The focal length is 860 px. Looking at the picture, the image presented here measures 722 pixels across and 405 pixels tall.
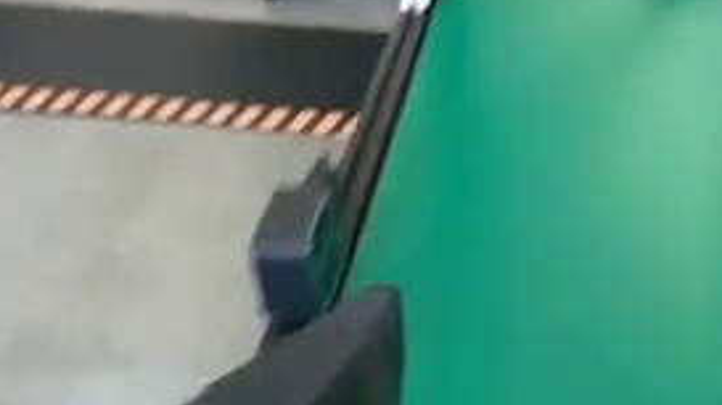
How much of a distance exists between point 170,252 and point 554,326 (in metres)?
1.452

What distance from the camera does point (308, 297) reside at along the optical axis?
0.404 metres

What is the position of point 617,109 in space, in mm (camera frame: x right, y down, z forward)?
(170, -62, 552)

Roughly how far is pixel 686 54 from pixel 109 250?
1.427 meters

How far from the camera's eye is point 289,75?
2.304 m

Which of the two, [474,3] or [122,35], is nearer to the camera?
[474,3]

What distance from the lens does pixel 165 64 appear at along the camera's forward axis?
7.846ft

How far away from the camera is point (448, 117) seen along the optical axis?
1.841 ft

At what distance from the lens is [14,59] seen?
247.8 cm

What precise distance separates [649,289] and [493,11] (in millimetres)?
317

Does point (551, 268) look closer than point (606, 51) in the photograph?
Yes

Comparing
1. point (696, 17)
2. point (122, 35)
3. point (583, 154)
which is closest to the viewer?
point (583, 154)

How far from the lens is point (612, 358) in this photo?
1.287 ft

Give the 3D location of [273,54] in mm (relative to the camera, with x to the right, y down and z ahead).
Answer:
(-224, -401, 2401)

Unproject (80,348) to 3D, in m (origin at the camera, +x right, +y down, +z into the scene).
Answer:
(-0.475, 0.252, 1.616)

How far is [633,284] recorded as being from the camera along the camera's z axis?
1.408 ft

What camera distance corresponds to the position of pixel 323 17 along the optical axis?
255.5 cm

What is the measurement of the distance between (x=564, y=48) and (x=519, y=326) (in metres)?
0.278

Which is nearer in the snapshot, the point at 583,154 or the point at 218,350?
the point at 583,154

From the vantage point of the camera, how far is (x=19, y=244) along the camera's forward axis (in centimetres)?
185.5

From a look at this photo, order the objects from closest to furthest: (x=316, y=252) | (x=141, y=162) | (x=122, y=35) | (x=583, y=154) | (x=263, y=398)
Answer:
(x=263, y=398)
(x=316, y=252)
(x=583, y=154)
(x=141, y=162)
(x=122, y=35)

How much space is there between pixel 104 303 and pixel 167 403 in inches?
11.58

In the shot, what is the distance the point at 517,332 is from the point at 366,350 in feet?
1.115
